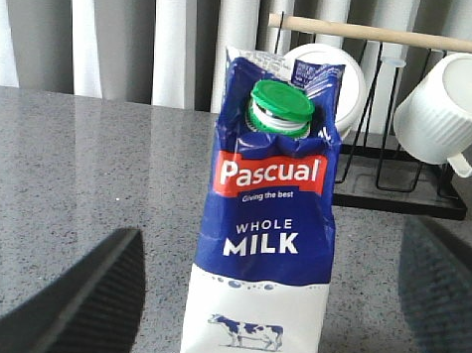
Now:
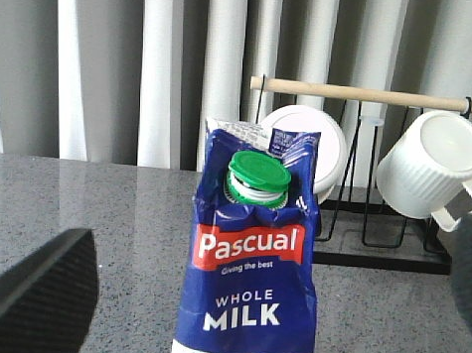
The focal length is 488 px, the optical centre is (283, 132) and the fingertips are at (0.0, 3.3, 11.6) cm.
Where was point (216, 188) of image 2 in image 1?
[237, 116]
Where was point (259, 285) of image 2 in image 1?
[279, 214]
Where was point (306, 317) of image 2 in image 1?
[324, 248]
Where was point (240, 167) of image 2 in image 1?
[263, 94]
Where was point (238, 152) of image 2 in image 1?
[261, 81]
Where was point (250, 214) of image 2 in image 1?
[272, 143]
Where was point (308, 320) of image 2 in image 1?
[326, 251]
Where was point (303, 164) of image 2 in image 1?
[327, 95]
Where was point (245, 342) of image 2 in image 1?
[264, 268]
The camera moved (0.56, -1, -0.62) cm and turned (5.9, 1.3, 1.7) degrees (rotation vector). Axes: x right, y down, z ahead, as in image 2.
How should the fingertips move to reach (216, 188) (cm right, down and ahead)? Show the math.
In image 1: (237, 116)
Lens distortion: small
Without the rotation = (237, 116) rotated by (-5.9, -1.3, -1.7) degrees = (226, 168)
Shift in y = 168 - 188 = -20 px
Pixels from centre = 168 - 132 = 36 px
Depth = (focal length * move down - pixels from centre * move ahead) / shift = (488 * (-1) - 36 * (-0.62)) / (-20) = (-488 - (-22.32)) / (-20) = -465.68 / (-20) = 23.3 cm
Right of the camera = (x - centre x) * depth / focal length = (216 - 283) * 23.3 / 488 = -3.2 cm
Down from the camera = (y - centre y) * depth / focal length = (188 - 132) * 23.3 / 488 = 2.7 cm
From the fingertips = (right, down, depth) - fingertips = (-3.2, 2.7, 23.3) - (0.0, 3.3, 11.6) = (-3.2, -0.6, 11.7) cm
Would closing now pinch that exact spot? no
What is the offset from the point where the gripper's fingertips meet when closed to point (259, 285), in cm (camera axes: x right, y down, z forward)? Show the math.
In image 1: (279, 214)
Lens distortion: small
Without the rotation = (279, 214) rotated by (-5.9, -1.3, -1.7) degrees = (271, 267)
Shift in y = 267 - 285 = -18 px
Pixels from centre = 267 - 132 = 135 px
Depth = (focal length * move down - pixels from centre * move ahead) / shift = (488 * (-1) - 135 * (-0.62)) / (-18) = (-488 - (-83.7)) / (-18) = -404.3 / (-18) = 22.5 cm
Right of the camera = (x - centre x) * depth / focal length = (259 - 283) * 22.5 / 488 = -1.1 cm
Down from the camera = (y - centre y) * depth / focal length = (285 - 132) * 22.5 / 488 = 7.1 cm
From the fingertips = (right, down, depth) - fingertips = (-1.1, 7.1, 22.5) - (0.0, 3.3, 11.6) = (-1.1, 3.8, 10.9) cm
Would closing now pinch that exact spot? no
